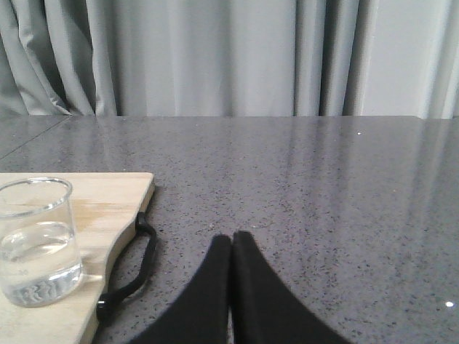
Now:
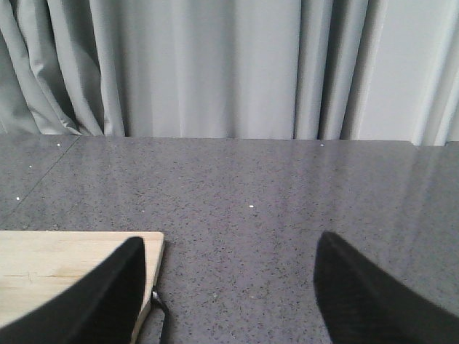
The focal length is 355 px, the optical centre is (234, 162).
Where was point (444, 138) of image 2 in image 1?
[451, 112]
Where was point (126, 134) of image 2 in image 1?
[119, 114]
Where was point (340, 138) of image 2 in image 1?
[343, 115]
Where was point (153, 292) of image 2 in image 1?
[138, 218]
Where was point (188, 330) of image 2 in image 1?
[178, 253]
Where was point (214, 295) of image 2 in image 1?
[210, 225]
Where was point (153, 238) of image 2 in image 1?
[140, 176]
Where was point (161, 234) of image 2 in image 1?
[151, 174]
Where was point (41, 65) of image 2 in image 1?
[30, 35]
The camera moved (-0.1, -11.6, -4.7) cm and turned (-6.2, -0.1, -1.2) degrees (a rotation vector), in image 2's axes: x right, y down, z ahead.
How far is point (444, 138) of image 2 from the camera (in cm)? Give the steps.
Match in image 1: (451, 112)
Lens distortion: small
Corrected for the turn = (451, 112) rotated by (6.2, 0.1, 1.2) degrees = (458, 77)
Shift in y = 77 − 138 = -61 px
Pixels from centre = 77 − 162 = -85 px
Depth = (focal length × move down − pixels from centre × move ahead) / shift = (355 × (-11.6) − (-85) × (-4.7)) / (-61) = (-4118 − 399.5) / (-61) = -4517.5 / (-61) = 74.1 cm
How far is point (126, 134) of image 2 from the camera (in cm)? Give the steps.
Match in image 1: (119, 114)
Lens distortion: small
Corrected for the turn = (119, 114) rotated by (6.2, 0.1, 1.2) degrees = (119, 72)
Shift in y = 72 − 134 = -62 px
Pixels from centre = 72 − 162 = -90 px
Depth = (focal length × move down − pixels from centre × move ahead) / shift = (355 × (-11.6) − (-90) × (-4.7)) / (-62) = (-4118 − 423) / (-62) = -4541 / (-62) = 73.2 cm
